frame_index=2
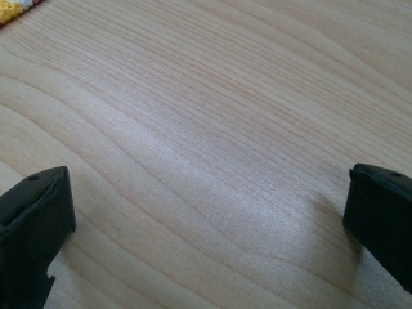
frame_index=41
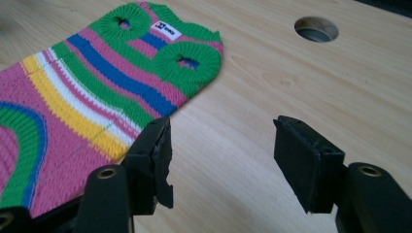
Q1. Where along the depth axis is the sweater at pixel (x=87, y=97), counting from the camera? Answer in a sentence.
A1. In camera coordinates, the sweater at pixel (x=87, y=97) has a depth of 19.3 centimetres.

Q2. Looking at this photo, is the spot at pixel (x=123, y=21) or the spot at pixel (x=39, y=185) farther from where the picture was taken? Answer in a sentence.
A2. Given the spot at pixel (x=123, y=21) and the spot at pixel (x=39, y=185), the farther one from the lens is the spot at pixel (x=123, y=21).

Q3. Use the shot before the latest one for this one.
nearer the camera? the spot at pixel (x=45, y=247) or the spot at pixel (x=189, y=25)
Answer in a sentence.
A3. When the spot at pixel (x=45, y=247) and the spot at pixel (x=189, y=25) are compared by distance to the camera, the closer is the spot at pixel (x=45, y=247).

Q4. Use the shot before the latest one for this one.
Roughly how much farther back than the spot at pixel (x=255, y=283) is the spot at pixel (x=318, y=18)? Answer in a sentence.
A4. Taking the spot at pixel (x=255, y=283) as the reference, the spot at pixel (x=318, y=18) is farther away by 5.6 centimetres.

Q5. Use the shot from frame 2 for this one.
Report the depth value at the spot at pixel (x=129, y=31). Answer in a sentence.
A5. The camera sees the spot at pixel (x=129, y=31) at a depth of 13.8 centimetres.

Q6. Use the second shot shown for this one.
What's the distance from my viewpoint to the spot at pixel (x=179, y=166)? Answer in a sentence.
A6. The range from the camera to the spot at pixel (x=179, y=166) is 16.2 centimetres.

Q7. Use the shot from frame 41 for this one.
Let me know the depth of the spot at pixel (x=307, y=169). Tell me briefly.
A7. The depth of the spot at pixel (x=307, y=169) is 7.3 centimetres.

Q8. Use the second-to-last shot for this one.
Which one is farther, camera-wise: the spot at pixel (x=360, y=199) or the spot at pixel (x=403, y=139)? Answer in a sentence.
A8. Of the pair the spot at pixel (x=360, y=199) and the spot at pixel (x=403, y=139), the one farther out is the spot at pixel (x=403, y=139).

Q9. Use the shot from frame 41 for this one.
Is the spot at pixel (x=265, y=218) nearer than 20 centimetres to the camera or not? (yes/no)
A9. Yes.

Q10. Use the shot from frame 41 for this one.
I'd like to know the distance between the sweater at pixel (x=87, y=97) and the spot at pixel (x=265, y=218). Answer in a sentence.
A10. From the sweater at pixel (x=87, y=97) to the spot at pixel (x=265, y=218) it is 17.9 centimetres.

